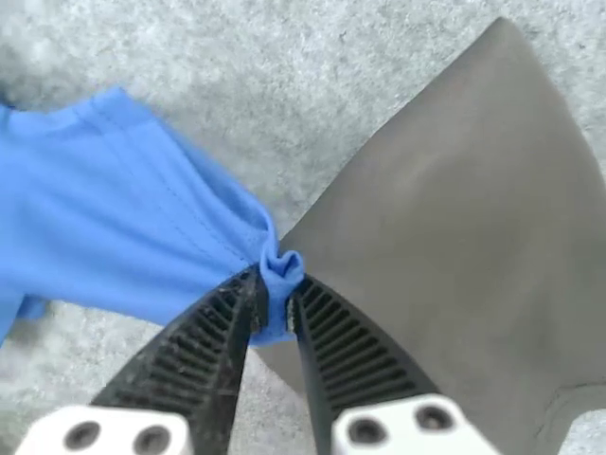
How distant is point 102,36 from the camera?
0.560 feet

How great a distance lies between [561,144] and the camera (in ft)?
0.52

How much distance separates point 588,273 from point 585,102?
75mm

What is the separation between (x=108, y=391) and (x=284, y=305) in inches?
2.37

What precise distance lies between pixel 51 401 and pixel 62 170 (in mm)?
151

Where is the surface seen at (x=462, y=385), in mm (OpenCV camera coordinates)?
(76, 75, 201)

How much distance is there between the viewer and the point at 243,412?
0.826 feet

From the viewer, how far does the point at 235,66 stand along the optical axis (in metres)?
0.18

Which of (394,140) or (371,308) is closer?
(394,140)

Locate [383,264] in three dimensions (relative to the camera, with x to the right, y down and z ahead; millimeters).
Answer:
(36, 17, 177)

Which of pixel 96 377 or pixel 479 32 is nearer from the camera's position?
pixel 479 32

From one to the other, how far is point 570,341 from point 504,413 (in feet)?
0.15

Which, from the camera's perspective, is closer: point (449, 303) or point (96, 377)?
point (449, 303)

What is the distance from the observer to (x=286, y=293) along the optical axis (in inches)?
5.13

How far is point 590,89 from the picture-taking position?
189mm

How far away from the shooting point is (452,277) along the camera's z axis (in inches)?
7.09

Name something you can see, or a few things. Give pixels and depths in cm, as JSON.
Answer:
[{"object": "dark folded shirt", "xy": [454, 238], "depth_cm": 17.3}]

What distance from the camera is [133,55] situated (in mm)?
174
